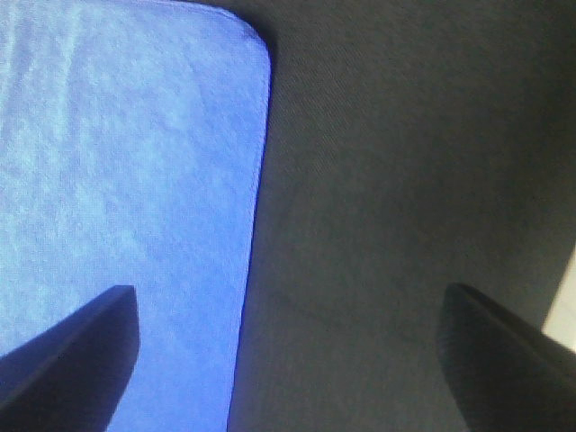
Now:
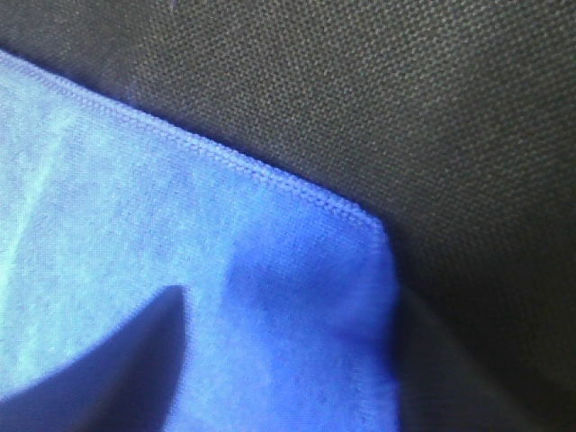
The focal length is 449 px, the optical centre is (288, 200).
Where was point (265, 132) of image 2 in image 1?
out of view
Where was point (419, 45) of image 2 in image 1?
out of view
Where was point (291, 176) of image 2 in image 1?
[181, 3]
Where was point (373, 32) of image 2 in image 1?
out of view
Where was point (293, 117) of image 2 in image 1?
out of view
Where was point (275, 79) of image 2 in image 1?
out of view
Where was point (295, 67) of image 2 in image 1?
out of view
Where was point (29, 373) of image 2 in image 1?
[85, 140]
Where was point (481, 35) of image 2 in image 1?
out of view
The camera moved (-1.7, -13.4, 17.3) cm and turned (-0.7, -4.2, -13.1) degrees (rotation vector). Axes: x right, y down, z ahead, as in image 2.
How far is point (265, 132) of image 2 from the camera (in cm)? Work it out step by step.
Match in image 1: out of view, so can't triangulate
Depth by eye ≈ 12.1 cm
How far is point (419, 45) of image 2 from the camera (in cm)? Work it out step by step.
Match in image 1: out of view, so can't triangulate
Depth by eye ≈ 10.7 cm
